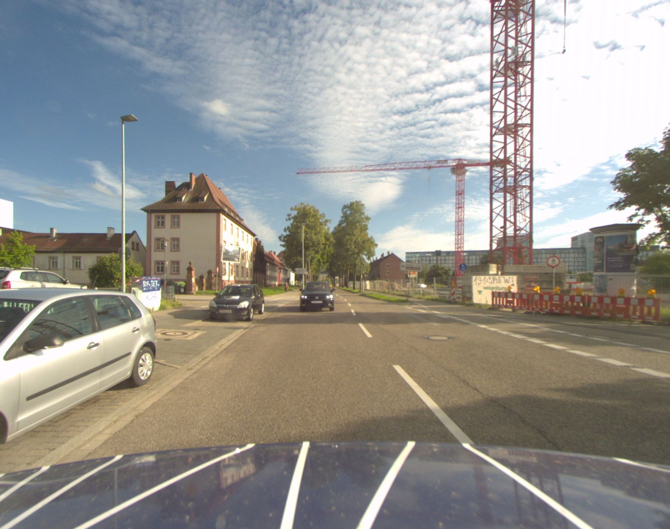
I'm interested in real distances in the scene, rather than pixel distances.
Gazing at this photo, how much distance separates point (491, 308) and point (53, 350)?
19535 millimetres

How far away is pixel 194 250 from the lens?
141ft

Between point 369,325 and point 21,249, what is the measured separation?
48.6 metres

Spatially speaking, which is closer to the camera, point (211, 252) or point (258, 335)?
point (258, 335)

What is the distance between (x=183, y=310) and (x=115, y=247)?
36760 millimetres

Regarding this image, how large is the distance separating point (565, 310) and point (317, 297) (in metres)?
11.9

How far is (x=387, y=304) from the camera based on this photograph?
2250cm

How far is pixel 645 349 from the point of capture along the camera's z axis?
7880 mm

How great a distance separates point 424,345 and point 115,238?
5156cm

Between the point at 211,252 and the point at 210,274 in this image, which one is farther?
the point at 211,252

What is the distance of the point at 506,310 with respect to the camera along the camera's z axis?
1795 cm

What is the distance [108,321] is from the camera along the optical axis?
13.2ft

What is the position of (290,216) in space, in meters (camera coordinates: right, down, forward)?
(-6.46, -6.75, 44.04)

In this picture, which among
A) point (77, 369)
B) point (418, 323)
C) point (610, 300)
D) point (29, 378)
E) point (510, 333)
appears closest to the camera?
point (29, 378)

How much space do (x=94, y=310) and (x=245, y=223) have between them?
202ft

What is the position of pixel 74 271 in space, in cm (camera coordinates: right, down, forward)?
(-3797, 95, 4187)

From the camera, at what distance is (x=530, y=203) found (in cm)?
2412

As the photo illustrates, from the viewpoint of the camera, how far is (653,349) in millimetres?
7801

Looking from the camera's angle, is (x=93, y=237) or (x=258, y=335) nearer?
(x=258, y=335)

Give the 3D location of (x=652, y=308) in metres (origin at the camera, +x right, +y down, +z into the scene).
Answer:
(14.96, 2.18, 16.21)

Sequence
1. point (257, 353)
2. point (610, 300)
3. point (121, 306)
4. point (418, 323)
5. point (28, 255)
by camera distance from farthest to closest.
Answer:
point (28, 255)
point (610, 300)
point (418, 323)
point (257, 353)
point (121, 306)

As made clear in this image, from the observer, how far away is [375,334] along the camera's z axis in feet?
30.5

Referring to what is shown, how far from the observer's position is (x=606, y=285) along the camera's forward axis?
15.2 meters
